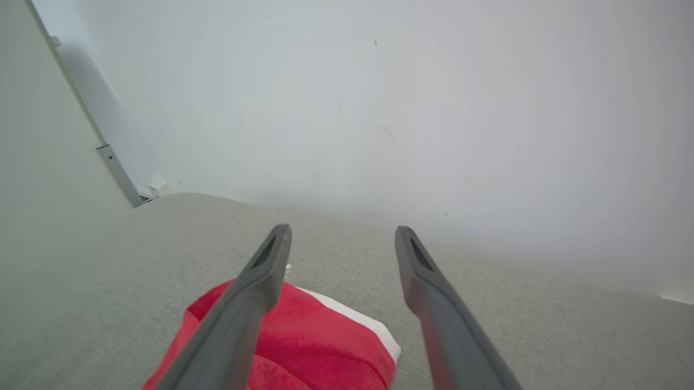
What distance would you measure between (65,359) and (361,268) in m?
0.36

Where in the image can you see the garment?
(304, 341)

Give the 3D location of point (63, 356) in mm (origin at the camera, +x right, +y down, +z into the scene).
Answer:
(-326, 187, 286)

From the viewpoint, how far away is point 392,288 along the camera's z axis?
300 mm

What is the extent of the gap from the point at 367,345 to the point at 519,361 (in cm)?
13.8

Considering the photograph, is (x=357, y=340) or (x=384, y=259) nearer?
(x=357, y=340)

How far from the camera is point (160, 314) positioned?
0.31 meters

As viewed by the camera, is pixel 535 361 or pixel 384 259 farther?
pixel 384 259

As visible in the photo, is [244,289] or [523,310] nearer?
[244,289]

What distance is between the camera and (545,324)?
25.1 centimetres

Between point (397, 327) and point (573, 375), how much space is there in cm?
14.9

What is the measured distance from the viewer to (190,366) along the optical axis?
54 millimetres

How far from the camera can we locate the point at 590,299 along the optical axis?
268 millimetres

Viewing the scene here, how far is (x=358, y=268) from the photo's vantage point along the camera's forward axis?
332mm

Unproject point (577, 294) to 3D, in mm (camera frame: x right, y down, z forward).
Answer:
(247, 107, 274)

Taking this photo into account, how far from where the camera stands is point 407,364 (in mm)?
231

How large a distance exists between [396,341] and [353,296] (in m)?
0.07

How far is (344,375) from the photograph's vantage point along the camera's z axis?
0.19 meters
